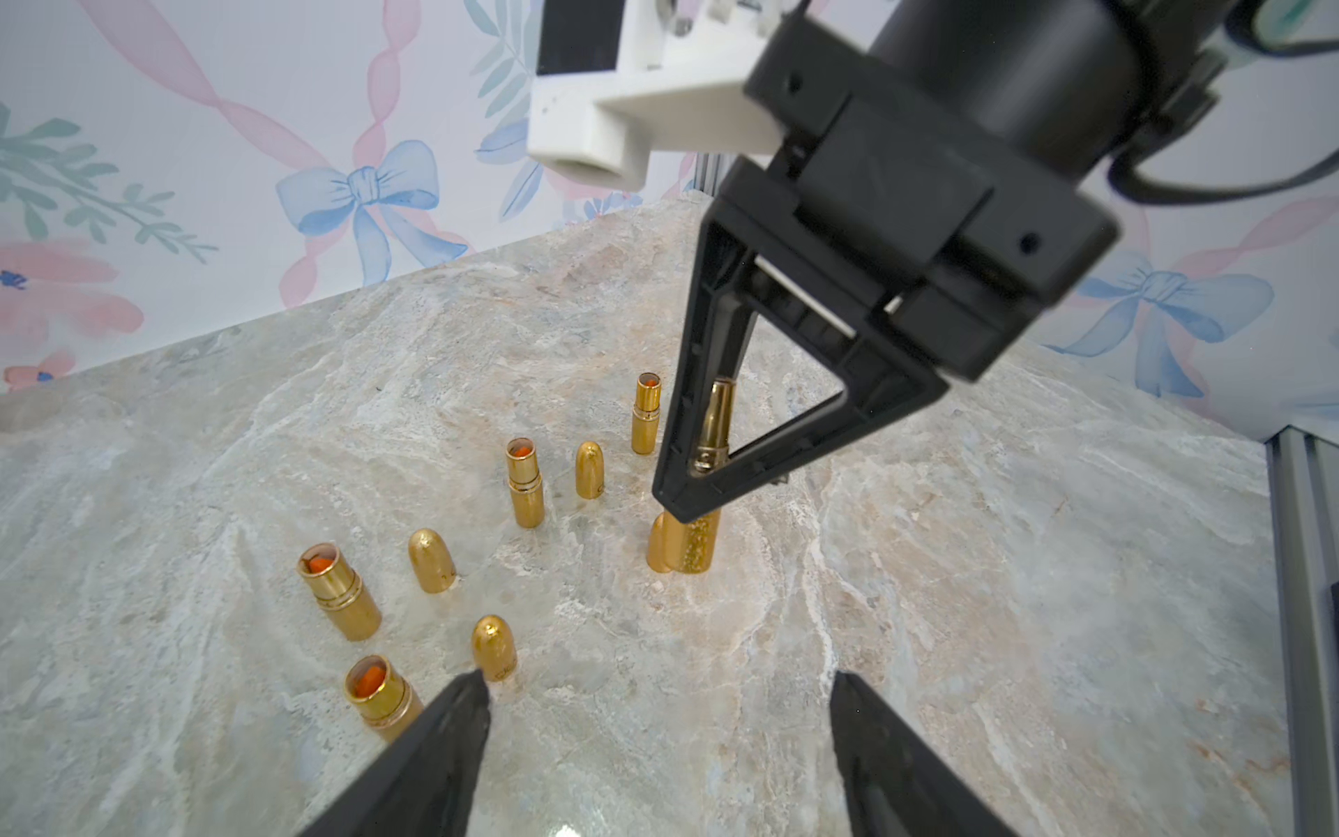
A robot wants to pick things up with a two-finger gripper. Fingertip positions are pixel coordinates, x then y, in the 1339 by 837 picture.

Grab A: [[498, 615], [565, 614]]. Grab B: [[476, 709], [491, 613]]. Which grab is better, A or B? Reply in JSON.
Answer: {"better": "B", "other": "slips"}

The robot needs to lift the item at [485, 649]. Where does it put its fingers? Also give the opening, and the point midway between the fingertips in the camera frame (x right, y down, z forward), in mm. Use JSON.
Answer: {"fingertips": [[462, 656], [534, 657]], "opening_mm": 35, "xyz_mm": [-81, 110, 236]}

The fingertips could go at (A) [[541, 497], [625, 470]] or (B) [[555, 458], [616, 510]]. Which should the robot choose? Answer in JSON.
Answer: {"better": "B", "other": "blocked"}

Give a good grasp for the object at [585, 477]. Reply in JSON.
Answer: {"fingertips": [[563, 466], [619, 490]]}

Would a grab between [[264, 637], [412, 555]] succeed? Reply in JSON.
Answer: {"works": true}

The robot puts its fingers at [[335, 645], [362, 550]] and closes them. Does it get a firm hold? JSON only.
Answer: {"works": true}

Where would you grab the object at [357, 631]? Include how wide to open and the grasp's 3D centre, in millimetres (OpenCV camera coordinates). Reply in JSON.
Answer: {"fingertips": [[300, 627], [384, 567]], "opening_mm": 39, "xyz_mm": [-154, 79, 228]}

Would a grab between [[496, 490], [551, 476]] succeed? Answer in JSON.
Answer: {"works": true}

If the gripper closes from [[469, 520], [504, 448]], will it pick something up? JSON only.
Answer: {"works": false, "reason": "slips"}

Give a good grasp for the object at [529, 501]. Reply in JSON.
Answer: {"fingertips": [[491, 495], [558, 481]]}

